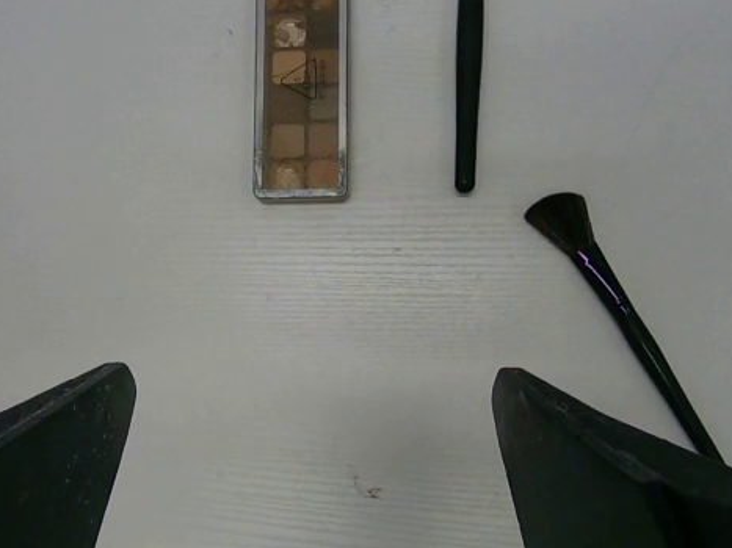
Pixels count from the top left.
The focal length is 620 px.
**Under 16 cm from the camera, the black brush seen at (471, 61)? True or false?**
false

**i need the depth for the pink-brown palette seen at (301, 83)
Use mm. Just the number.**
338

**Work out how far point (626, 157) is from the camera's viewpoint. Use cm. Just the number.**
32.8

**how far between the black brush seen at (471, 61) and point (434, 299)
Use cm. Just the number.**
12.7

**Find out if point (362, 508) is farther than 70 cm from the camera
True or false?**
false

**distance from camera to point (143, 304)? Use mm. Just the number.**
337

